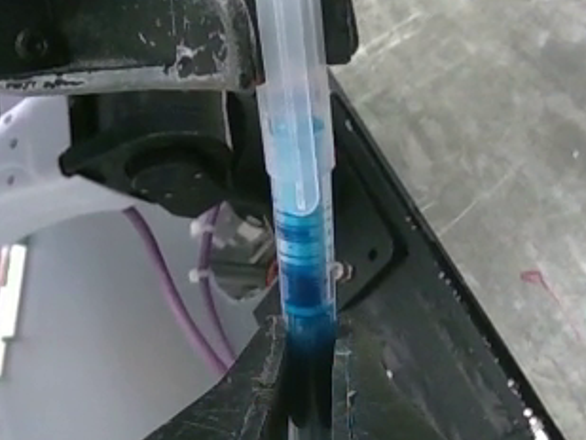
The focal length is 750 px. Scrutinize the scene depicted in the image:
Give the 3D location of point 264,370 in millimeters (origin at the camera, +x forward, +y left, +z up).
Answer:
(110, 4, -22)

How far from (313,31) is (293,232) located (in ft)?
0.11

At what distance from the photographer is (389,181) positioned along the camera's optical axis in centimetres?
41.3

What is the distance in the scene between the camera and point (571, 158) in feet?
1.09

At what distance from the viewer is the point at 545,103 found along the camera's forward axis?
346 millimetres

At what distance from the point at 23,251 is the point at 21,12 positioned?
616 mm

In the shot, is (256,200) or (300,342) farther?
(256,200)

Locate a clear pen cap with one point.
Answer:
[285,23]

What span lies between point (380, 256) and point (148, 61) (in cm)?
27.7

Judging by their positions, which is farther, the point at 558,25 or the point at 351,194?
the point at 351,194

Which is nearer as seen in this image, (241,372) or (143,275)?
(241,372)

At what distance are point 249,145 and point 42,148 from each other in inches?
4.05

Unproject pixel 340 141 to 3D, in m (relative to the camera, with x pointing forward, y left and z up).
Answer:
(0.440, -0.028, 0.046)

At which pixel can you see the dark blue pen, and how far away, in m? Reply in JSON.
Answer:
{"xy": [311, 363], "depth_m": 0.124}

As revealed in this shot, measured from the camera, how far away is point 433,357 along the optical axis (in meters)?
0.37

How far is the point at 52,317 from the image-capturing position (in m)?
0.68

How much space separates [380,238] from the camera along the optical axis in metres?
0.40

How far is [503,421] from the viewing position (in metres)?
0.34

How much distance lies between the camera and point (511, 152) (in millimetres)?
357
